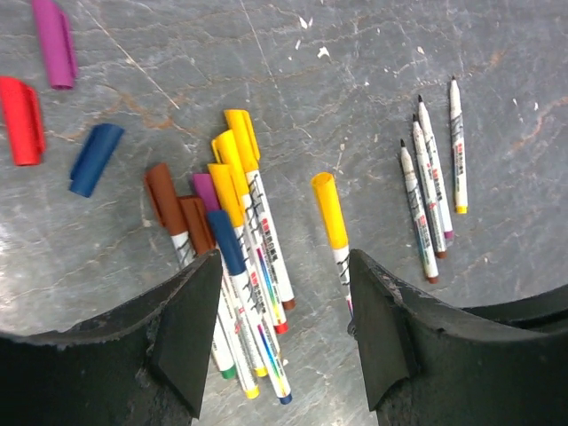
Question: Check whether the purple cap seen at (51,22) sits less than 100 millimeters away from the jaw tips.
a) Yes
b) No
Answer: b

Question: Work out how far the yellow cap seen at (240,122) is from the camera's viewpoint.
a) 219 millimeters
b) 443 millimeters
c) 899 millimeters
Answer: a

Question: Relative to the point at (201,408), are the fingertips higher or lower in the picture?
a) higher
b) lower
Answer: a

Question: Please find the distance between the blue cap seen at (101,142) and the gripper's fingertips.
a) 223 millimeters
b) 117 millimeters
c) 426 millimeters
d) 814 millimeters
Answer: b

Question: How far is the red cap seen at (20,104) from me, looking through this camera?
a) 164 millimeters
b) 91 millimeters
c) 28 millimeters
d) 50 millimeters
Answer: a

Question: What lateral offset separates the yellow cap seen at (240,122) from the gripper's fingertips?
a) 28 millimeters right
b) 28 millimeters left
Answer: b

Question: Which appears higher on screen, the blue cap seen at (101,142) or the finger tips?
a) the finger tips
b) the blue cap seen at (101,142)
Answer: b

